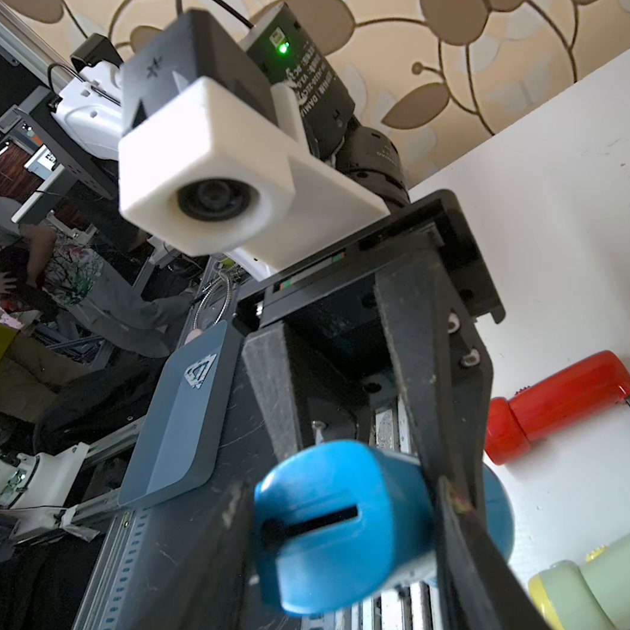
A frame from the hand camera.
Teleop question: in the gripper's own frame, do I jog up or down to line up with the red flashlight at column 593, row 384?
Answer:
down
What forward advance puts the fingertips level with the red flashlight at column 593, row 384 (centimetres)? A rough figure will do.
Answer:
18 centimetres
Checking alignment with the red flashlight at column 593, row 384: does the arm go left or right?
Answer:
right
